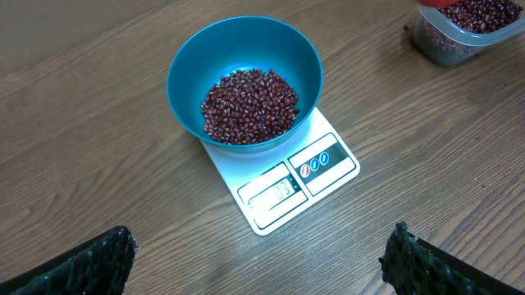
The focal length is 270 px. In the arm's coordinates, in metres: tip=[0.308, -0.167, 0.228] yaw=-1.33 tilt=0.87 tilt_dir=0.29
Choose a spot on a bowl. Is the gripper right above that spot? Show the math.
Bowl: pixel (184, 74)
Where the gripper would land: (274, 258)
Gap right in the image ≈ -0.101 m
Gap up in the image ≈ 0.199 m
Image right, in the arm's axes = (cos(yaw), sin(yaw)) = (cos(-1.33), sin(-1.33)) = (0.238, -0.971)
Image up, in the arm's axes = (-sin(yaw), cos(yaw)) = (0.971, 0.238)
Move = gap right × image right + gap up × image up = -0.101 × (0.238, -0.971) + 0.199 × (0.971, 0.238) = (0.169, 0.145) m
New position = tip + move = (0.308, -0.167) + (0.169, 0.145) = (0.477, -0.022) m
Length of the move = √(0.169² + 0.145²) = 0.223 m
Lined up (within 0.02 m)? 0.223 ≥ 0.02, so no
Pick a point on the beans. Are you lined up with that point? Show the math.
Beans: pixel (249, 104)
Where the gripper would land: (274, 258)
Gap right in the image ≈ -0.026 m
Gap up in the image ≈ 0.174 m
Image right, in the arm's axes = (cos(yaw), sin(yaw)) = (cos(-1.33), sin(-1.33)) = (0.238, -0.971)
Image up, in the arm's axes = (-sin(yaw), cos(yaw)) = (0.971, 0.238)
Move = gap right × image right + gap up × image up = -0.026 × (0.238, -0.971) + 0.174 × (0.971, 0.238) = (0.163, 0.067) m
New position = tip + move = (0.308, -0.167) + (0.163, 0.067) = (0.471, -0.100) m
Length of the move = √(0.163² + 0.067²) = 0.176 m
Lined up (within 0.02 m)? 0.176 ≥ 0.02, so no
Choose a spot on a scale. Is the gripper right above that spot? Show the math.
Scale: pixel (286, 188)
Where the gripper would land: (274, 258)
Gap right in the image ≈ 0.017 m
Gap up in the image ≈ 0.077 m
Image right, in the arm's axes = (cos(yaw), sin(yaw)) = (cos(-1.33), sin(-1.33)) = (0.238, -0.971)
Image up, in the arm's axes = (-sin(yaw), cos(yaw)) = (0.971, 0.238)
Move = gap right × image right + gap up × image up = 0.017 × (0.238, -0.971) + 0.077 × (0.971, 0.238) = (0.079, 0.002) m
New position = tip + move = (0.308, -0.167) + (0.079, 0.002) = (0.387, -0.165) m
Length of the move = √(0.079² + 0.002²) = 0.079 m
Lined up (within 0.02 m)? 0.079 ≥ 0.02, so no
